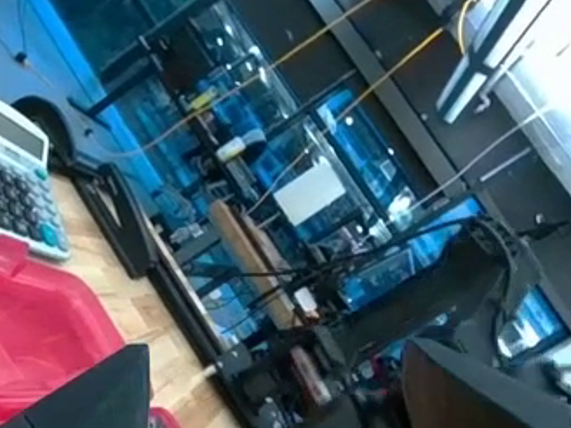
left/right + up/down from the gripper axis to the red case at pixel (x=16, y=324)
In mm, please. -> left 167 mm, then down 128 mm
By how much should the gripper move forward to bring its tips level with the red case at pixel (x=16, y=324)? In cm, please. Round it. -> 28 cm
